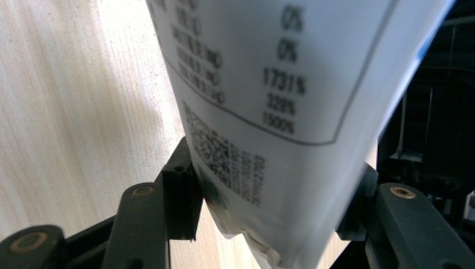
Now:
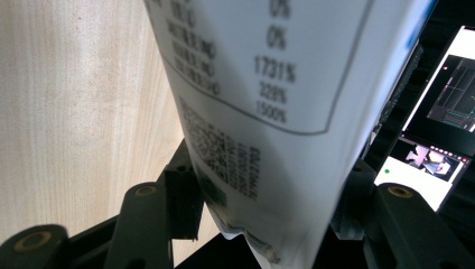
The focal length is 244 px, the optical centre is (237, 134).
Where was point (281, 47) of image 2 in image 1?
moved
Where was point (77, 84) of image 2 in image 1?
[166, 134]
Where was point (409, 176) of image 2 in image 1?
out of view
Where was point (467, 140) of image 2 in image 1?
out of view
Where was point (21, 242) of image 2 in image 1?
on the gripper
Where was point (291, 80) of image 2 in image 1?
moved
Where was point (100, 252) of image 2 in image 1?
on the gripper
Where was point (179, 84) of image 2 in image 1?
on the gripper
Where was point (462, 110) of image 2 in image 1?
out of view
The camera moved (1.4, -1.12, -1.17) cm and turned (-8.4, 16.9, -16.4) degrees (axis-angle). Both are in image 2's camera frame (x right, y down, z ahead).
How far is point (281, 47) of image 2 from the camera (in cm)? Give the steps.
Same point in image 1: it moved, so can't triangulate
Depth by eye ≈ 3.9 cm
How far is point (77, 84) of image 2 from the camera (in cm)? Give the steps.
Same point in image 1: (166, 134)
Lens distortion: small
With the camera's turn undone = (166, 134) rotated by (8.4, -16.9, 16.4) degrees = (86, 61)
Parallax in y = 61 - 84 = -23 px
Pixels from centre = 61 - 134 = -73 px
Depth = (focal length · move down - pixels from centre · move ahead) / parallax = (244 · (-1.12) - (-73) · (-1.17)) / (-23) = (-273.28 - 85.41) / (-23) = -358.69 / (-23) = 15.6 cm
